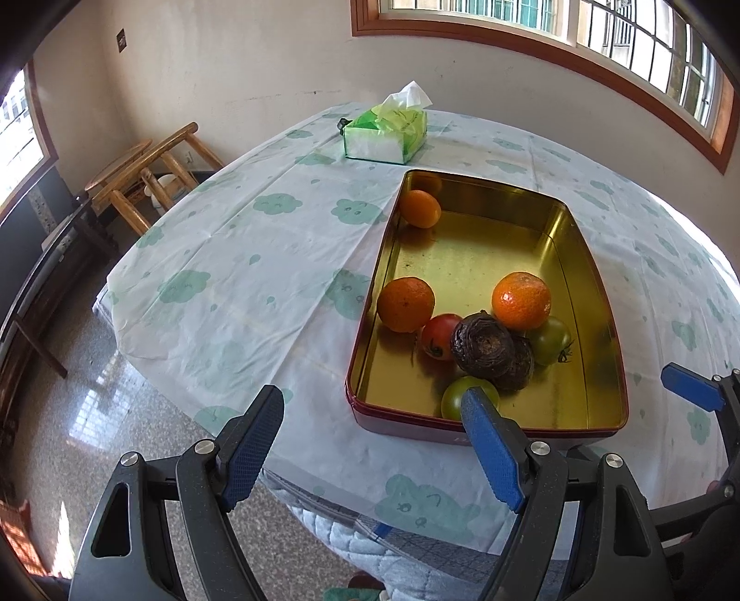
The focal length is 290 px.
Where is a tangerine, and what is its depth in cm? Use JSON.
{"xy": [404, 299], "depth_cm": 17.7}
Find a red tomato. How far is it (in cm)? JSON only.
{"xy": [438, 330], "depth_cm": 17.8}
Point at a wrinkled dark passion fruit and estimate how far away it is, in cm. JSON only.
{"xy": [481, 345], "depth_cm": 14.9}
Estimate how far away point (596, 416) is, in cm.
14.5
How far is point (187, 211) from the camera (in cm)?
32.2
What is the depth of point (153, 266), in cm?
26.2
